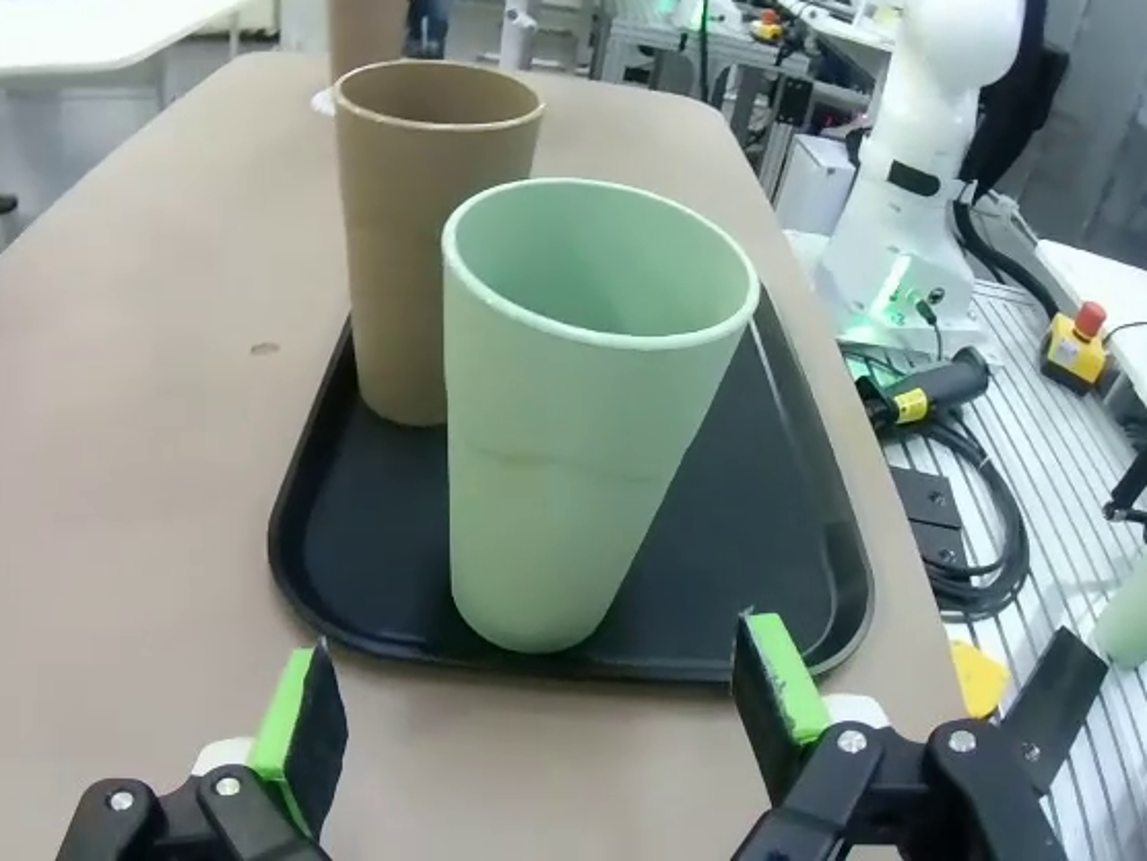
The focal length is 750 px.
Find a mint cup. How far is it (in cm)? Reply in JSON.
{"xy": [601, 304], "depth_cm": 25.1}
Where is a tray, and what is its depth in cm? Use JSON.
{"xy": [756, 529], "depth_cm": 33.7}
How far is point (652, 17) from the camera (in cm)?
214.7
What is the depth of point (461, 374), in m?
0.199
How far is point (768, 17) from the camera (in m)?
2.176
